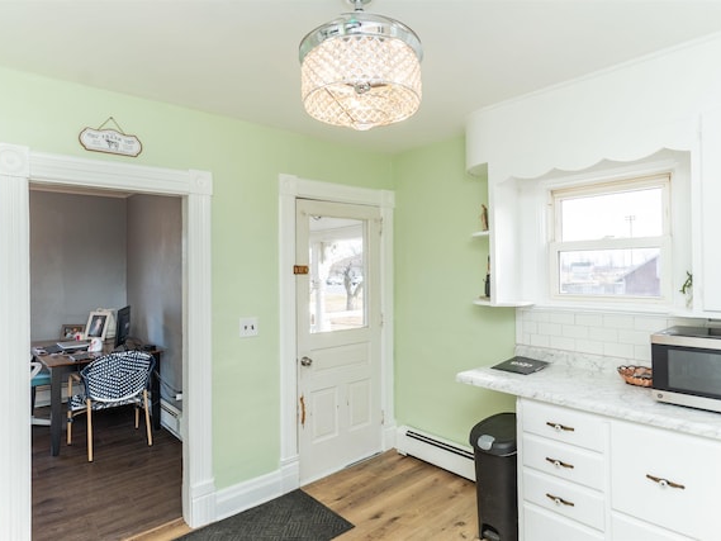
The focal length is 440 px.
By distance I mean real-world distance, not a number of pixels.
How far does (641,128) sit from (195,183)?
2.34 meters

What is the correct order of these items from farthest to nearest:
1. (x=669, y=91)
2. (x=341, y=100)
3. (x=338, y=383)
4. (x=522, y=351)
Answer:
(x=338, y=383) > (x=522, y=351) > (x=669, y=91) > (x=341, y=100)

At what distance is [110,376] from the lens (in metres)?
3.68

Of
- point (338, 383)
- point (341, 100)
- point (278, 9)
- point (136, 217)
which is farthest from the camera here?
point (136, 217)

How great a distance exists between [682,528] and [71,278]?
5.83 meters

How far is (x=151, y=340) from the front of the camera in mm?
4682

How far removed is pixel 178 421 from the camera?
3955 mm

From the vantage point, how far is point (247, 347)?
281cm

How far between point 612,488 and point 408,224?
2.19m

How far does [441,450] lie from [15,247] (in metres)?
2.85

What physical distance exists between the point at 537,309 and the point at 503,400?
25.5 inches

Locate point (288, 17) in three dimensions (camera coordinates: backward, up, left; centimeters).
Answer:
(-164, 94, 27)

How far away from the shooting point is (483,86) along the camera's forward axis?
89.1 inches

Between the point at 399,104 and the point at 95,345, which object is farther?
the point at 95,345

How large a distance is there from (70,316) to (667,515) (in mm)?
5702

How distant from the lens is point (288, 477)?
296 centimetres

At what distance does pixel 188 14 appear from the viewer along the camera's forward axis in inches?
64.2

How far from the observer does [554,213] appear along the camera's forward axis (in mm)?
2664

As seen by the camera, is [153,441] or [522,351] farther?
[153,441]

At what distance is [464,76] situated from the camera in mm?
2146

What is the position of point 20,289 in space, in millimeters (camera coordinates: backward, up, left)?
(-2082, -88, 1577)

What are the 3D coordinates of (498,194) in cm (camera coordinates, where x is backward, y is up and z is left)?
(-260, 45, -83)
